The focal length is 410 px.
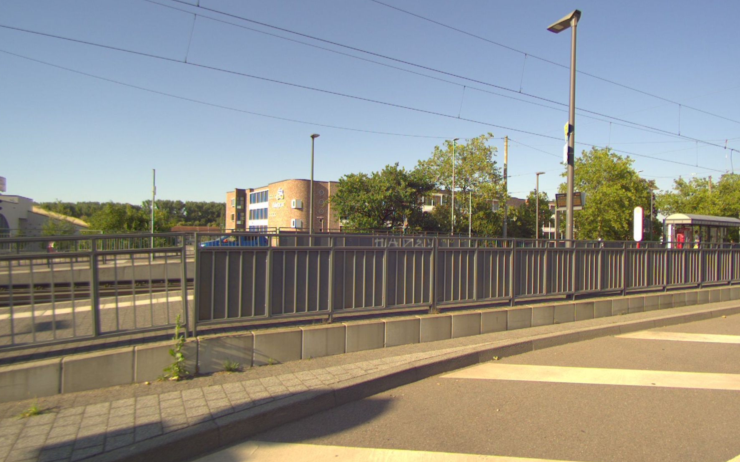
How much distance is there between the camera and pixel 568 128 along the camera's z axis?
6876 mm

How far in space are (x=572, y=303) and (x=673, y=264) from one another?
3.37m

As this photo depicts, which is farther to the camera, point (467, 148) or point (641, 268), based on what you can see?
point (467, 148)

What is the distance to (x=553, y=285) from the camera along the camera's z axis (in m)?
6.47

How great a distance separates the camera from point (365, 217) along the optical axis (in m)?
35.1

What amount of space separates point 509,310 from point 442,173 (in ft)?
112

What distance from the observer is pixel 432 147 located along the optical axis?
136 feet

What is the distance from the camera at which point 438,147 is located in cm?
4100

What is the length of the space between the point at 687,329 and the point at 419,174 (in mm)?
32753

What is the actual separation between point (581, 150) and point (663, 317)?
50.6m

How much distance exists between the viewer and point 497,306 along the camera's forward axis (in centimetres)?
578

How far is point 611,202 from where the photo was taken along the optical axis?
46.8 meters

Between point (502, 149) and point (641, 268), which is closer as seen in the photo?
point (641, 268)

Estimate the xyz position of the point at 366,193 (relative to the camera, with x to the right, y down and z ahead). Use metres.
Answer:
(-0.25, -2.89, 33.17)

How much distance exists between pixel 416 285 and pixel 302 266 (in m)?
1.50

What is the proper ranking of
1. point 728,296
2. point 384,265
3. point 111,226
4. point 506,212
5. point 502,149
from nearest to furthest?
point 384,265 < point 728,296 < point 111,226 < point 502,149 < point 506,212

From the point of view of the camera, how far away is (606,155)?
49878 mm

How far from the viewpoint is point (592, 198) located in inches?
1789

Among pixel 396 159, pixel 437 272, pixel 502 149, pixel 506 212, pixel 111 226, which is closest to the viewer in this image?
pixel 437 272

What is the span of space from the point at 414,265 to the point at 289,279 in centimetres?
164

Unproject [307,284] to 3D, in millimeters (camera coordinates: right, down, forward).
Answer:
(-668, 558, 4490)

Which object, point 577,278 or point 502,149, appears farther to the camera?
point 502,149

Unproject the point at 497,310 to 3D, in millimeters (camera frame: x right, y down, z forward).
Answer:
(1785, 1073, 5667)
